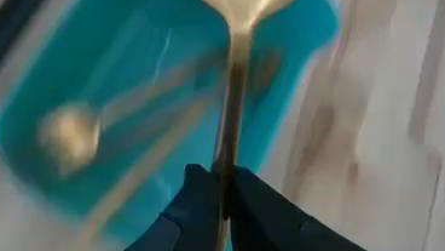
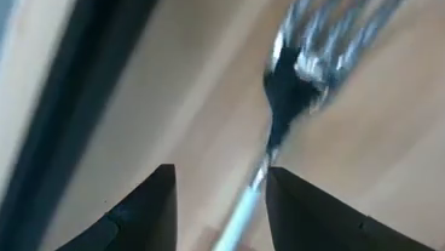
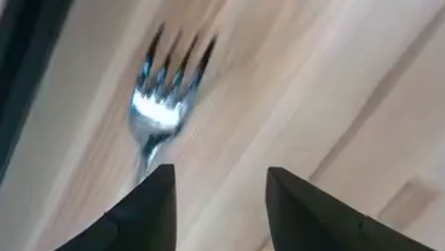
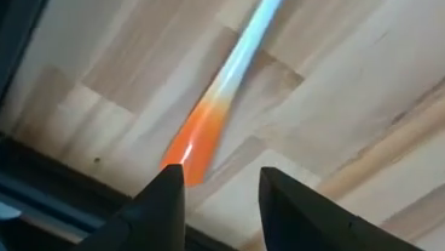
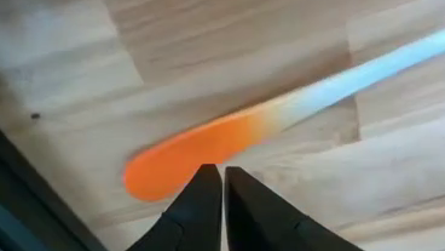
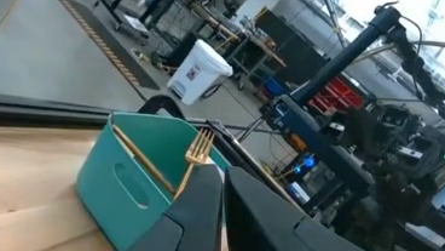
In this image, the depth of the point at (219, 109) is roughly 473 cm.
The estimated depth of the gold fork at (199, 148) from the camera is 51 cm.
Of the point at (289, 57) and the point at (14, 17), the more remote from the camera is the point at (289, 57).
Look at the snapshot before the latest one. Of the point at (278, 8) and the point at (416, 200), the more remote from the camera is the point at (416, 200).
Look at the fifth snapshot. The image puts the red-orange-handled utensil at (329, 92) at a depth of 11 cm.
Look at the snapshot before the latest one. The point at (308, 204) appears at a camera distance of 15 cm.
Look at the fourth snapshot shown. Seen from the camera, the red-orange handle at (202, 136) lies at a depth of 17 cm.
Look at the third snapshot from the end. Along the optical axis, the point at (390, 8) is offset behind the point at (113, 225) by 7 cm.
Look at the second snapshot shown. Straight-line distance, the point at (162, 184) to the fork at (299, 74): 6 cm.
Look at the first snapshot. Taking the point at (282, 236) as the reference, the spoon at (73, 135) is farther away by 14 cm.
